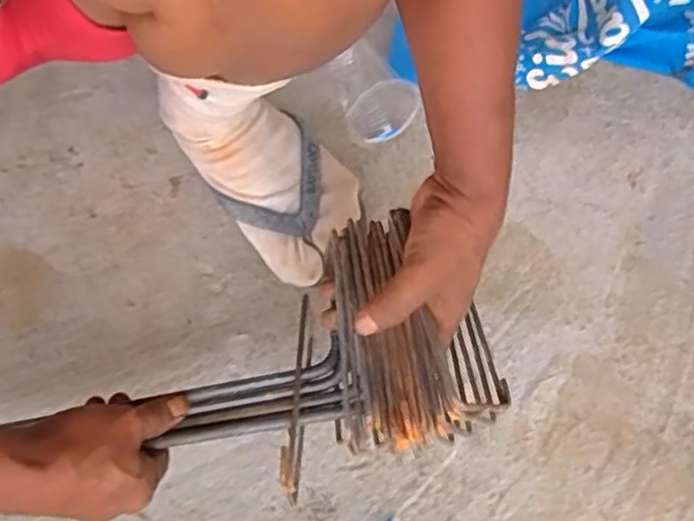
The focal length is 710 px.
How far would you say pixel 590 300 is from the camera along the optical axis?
25.19 inches

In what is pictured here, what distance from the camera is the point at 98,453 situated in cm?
43.3

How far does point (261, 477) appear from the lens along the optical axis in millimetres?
592

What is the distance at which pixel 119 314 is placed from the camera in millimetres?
641

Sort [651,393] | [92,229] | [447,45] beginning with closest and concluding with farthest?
[447,45], [651,393], [92,229]

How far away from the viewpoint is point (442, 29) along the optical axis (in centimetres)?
40.0

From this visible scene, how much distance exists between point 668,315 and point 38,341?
56.7 cm

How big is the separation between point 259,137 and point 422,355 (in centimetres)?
25.8

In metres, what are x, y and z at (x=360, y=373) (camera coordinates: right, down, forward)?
(0.010, 0.075, 0.476)

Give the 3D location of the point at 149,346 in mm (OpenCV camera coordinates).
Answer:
(-172, 75, 632)

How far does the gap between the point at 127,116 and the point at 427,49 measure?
396mm

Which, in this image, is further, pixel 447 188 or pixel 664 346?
pixel 664 346

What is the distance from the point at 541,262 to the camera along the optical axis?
25.89 inches

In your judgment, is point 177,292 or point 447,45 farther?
point 177,292

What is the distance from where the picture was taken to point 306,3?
0.884 ft

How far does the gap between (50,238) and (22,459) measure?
0.32 meters

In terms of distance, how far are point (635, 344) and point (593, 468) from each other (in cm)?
11.8

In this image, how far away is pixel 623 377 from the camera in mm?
617

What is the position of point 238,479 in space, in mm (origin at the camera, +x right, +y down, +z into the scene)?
(-88, 179, 596)

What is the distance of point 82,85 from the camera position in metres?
0.72

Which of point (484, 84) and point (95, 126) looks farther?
point (95, 126)

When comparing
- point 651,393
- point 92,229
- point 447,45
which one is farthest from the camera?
point 92,229

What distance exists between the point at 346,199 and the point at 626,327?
11.06 inches
